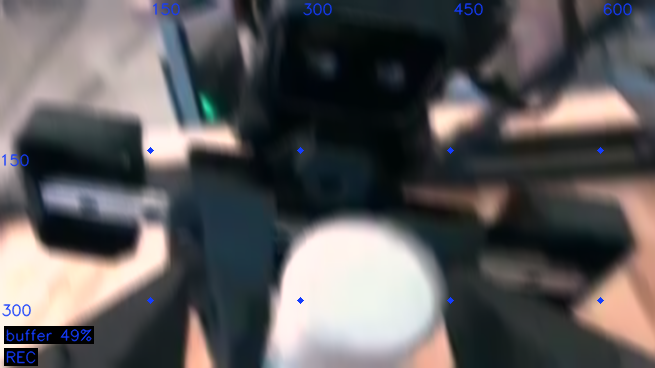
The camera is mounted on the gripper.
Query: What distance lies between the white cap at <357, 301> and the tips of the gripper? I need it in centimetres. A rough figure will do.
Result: Estimated at 3 cm.
